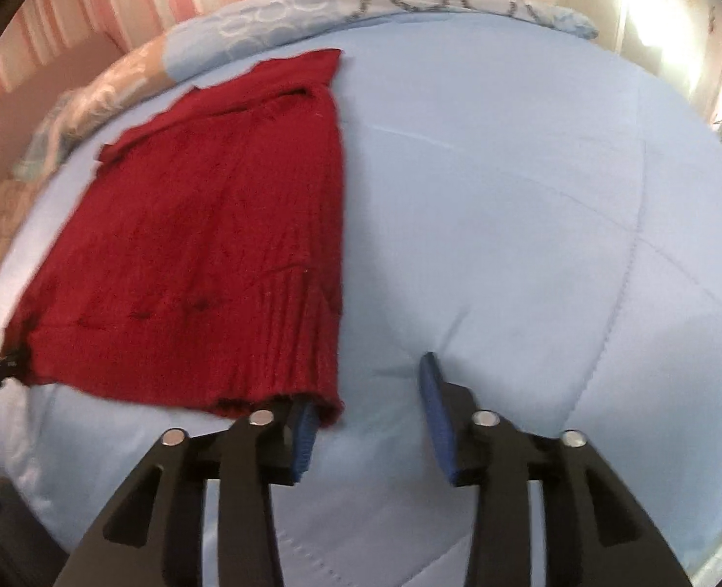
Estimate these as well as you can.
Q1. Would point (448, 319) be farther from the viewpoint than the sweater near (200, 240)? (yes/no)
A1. No

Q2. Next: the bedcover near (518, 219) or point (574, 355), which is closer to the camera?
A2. Point (574, 355)

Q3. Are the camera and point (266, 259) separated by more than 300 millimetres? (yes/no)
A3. No

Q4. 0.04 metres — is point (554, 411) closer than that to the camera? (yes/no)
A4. No

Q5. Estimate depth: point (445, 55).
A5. 33.2 centimetres

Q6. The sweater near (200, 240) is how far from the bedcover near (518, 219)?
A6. 19.1 centimetres

